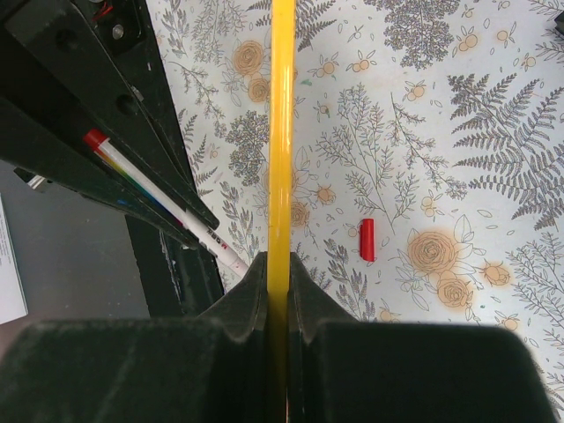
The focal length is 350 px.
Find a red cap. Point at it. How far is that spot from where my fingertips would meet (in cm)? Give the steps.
Where the fingertips would meet: at (279, 260), depth ≈ 14.9 cm
Red cap: at (367, 226), depth ≈ 34.2 cm
Ahead = object depth - fingertip depth = 34.2 - 14.9 = 19.3 cm
Right of the fingertips ≈ 8.5 cm
Down from the fingertips ≈ -0.8 cm
Distance = √(ahead² + right² + down²) = √(19.3² + 8.5² + (-0.8)²) = 21.1 cm
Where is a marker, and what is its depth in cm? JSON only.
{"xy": [99, 141], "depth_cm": 16.8}
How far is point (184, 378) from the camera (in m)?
0.031
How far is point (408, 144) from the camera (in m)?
0.332
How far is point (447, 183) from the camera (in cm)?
32.0
